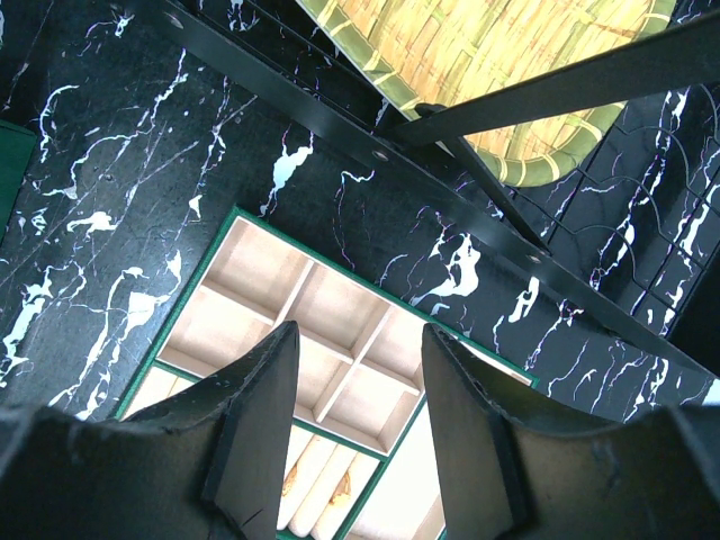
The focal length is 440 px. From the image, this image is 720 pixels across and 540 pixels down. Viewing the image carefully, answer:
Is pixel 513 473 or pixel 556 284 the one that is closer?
pixel 513 473

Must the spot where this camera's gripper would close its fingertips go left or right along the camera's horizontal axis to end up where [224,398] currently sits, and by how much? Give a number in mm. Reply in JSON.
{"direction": "left", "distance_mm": 25}

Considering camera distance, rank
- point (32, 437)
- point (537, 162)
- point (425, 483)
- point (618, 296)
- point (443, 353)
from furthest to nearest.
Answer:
point (618, 296), point (425, 483), point (537, 162), point (443, 353), point (32, 437)

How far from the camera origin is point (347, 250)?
0.845 ft

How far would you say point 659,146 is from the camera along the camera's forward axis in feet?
1.008

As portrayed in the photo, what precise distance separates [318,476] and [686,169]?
0.331 metres

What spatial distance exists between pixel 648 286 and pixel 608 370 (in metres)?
0.070

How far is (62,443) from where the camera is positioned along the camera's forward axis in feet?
0.123

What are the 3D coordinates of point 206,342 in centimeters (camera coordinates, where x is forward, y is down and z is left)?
(23.9, 3.7, 8.6)

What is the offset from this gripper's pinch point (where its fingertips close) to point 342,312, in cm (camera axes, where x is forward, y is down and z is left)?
(10.9, 0.3, 1.1)

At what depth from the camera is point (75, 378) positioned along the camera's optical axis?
229mm

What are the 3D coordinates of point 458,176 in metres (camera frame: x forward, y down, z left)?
(0.268, -0.060, -0.057)

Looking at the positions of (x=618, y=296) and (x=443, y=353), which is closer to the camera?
(x=443, y=353)

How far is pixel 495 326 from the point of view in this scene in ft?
0.967

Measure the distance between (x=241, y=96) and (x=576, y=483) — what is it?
0.231 metres

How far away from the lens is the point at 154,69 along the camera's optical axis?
0.215m

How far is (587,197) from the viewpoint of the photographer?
297 mm

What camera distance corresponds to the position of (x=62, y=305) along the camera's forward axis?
0.727ft

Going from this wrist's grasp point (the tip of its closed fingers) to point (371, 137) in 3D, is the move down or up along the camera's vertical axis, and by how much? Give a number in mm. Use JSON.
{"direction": "up", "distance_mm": 74}

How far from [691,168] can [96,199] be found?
388 millimetres

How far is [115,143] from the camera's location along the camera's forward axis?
8.50 inches

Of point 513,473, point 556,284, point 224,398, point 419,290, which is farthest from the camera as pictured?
point 419,290

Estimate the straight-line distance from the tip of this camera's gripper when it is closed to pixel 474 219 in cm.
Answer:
9.7

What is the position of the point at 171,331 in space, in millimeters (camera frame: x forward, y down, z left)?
(217, 28, 96)

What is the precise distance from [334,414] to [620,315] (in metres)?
0.169

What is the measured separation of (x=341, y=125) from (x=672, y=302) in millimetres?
300

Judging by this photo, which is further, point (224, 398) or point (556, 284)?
point (556, 284)
